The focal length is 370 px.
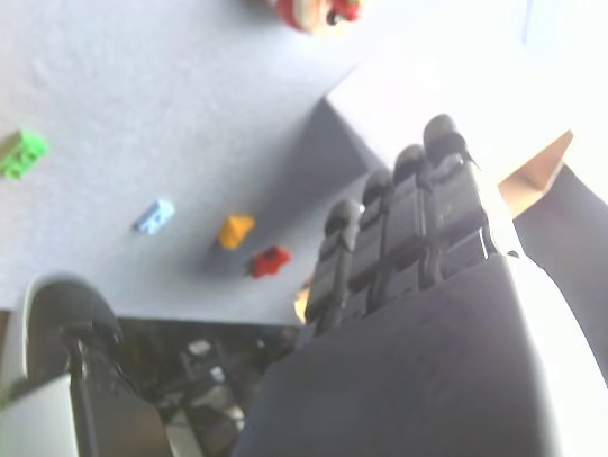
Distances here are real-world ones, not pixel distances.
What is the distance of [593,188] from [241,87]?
1.783ft

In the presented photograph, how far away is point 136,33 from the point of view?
238 mm

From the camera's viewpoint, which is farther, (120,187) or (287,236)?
(287,236)

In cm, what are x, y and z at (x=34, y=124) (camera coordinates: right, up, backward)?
(-16.8, 6.5, -24.9)

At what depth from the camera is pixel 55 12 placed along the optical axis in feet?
0.692

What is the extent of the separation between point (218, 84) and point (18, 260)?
22.0cm

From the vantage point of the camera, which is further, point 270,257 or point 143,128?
point 270,257

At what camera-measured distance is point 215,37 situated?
0.263 meters

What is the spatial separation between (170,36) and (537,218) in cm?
62.3

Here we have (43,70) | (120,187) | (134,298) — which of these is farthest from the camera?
(134,298)

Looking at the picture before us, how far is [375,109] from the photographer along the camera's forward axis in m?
0.325

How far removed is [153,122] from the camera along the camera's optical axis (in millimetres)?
289

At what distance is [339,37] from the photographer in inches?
12.36

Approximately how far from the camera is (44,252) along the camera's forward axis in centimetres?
33.1

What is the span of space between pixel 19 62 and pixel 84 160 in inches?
3.05

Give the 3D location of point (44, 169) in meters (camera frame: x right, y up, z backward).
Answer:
(-0.180, 0.040, -0.275)

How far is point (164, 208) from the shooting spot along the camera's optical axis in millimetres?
353

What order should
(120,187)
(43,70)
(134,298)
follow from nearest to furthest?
(43,70)
(120,187)
(134,298)

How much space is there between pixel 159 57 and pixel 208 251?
0.802 feet

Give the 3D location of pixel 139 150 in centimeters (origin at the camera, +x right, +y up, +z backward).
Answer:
(-12.5, 6.0, -30.2)

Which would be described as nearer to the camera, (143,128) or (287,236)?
(143,128)

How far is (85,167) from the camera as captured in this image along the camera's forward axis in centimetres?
29.0

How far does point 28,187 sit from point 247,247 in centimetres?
25.4
